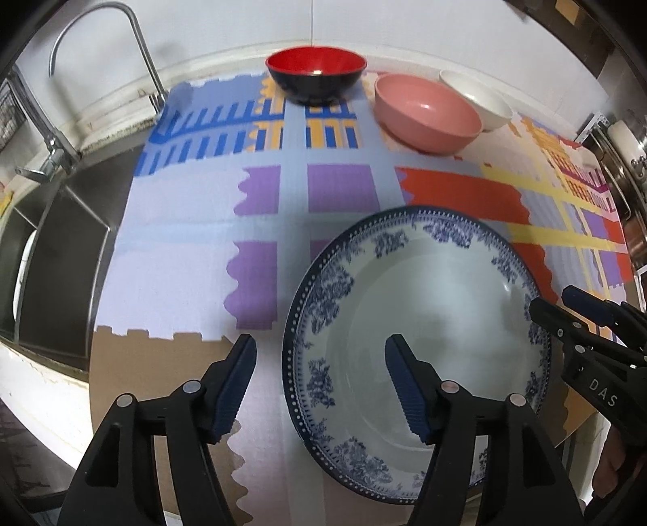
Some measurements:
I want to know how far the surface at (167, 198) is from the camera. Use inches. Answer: approx. 7.9 in
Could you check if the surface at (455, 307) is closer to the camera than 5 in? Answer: no
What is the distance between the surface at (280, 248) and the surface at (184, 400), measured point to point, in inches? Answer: approx. 5.2 in
